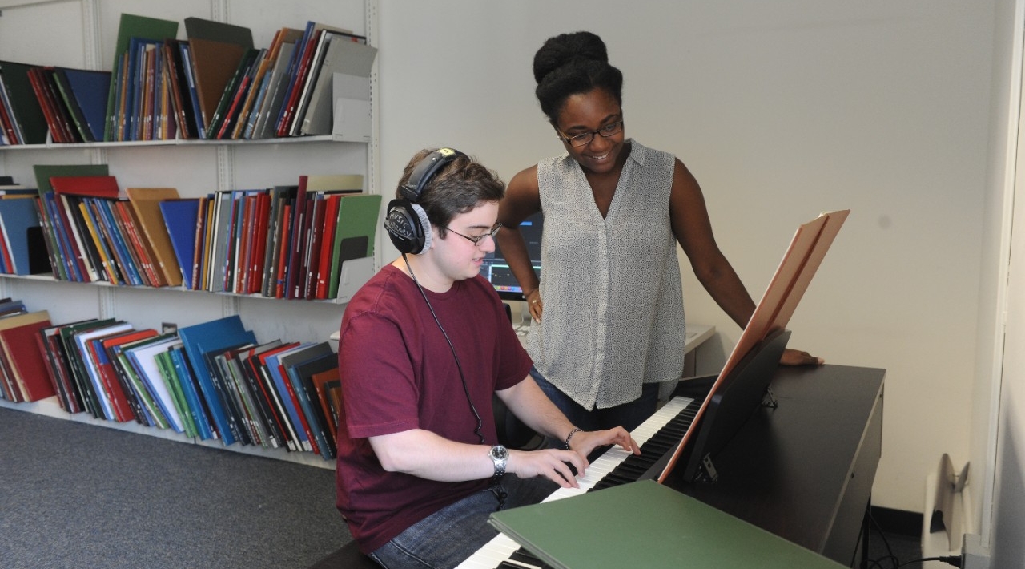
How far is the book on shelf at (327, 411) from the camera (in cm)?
304.1
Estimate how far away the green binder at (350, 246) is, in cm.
308.0
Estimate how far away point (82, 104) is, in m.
3.625
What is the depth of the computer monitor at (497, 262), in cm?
279.5
